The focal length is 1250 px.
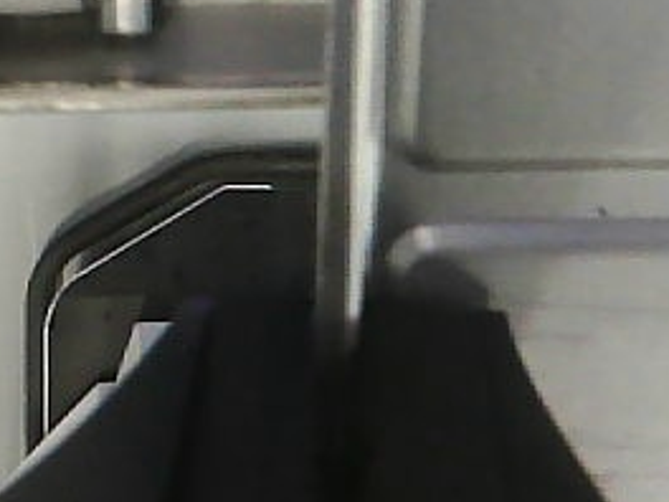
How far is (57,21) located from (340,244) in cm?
11.0

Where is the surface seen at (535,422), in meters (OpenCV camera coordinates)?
(0.016, 0.014, 0.102)

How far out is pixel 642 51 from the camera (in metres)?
0.13

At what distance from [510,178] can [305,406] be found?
0.152 feet

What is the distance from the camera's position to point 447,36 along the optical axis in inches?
4.71

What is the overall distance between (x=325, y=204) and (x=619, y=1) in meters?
0.04

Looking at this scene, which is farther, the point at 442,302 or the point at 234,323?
the point at 442,302

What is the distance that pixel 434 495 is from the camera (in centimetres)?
9.2

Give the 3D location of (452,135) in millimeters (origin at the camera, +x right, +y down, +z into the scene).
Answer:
(13, -12, 132)

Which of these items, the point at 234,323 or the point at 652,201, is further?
the point at 652,201

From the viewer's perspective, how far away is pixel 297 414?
0.327ft

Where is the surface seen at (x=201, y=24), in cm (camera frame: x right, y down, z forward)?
(-2.3, -4.0, 21.8)

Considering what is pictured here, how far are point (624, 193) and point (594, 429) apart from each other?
0.099 feet

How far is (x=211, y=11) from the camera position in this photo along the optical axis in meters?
0.22

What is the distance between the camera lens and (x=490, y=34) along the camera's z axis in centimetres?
12.2

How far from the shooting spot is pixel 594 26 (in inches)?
5.10

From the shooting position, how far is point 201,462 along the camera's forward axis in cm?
9.5

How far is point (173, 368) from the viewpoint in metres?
0.10

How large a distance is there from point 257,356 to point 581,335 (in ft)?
0.17
